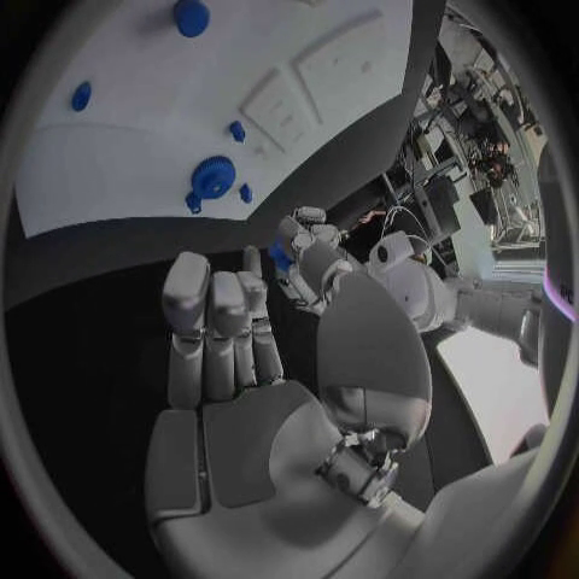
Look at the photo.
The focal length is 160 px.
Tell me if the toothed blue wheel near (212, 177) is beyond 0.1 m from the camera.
Yep.
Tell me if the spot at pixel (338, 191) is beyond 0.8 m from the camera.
Nope.
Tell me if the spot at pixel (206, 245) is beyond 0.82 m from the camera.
Nope.
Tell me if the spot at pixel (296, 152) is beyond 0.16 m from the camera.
Yep.
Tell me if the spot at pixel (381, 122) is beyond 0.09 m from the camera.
Yep.
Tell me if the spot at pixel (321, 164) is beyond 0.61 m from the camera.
Nope.
